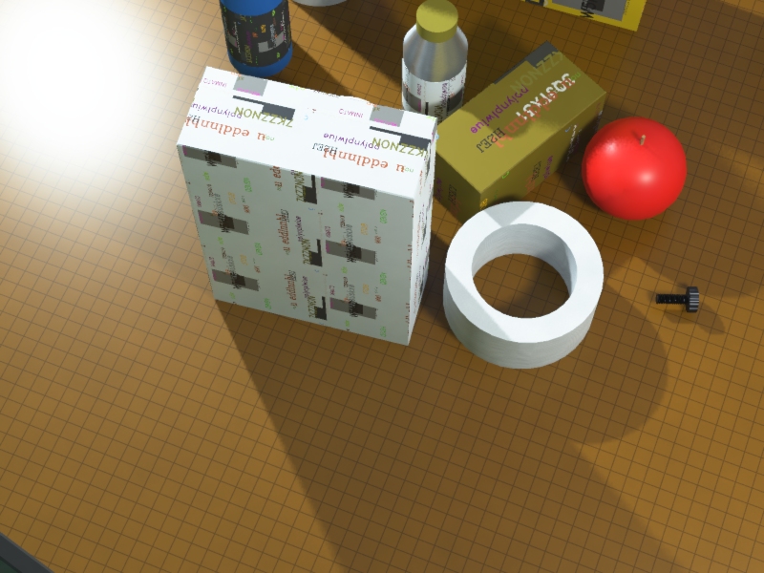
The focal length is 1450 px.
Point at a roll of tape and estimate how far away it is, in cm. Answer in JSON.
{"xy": [537, 241], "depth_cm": 107.5}
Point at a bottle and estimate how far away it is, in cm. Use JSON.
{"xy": [435, 62], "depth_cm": 106.1}
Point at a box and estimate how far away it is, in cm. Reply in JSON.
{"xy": [515, 133], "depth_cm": 106.6}
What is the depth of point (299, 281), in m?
1.01
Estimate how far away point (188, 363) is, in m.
1.06
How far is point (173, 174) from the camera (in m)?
1.13
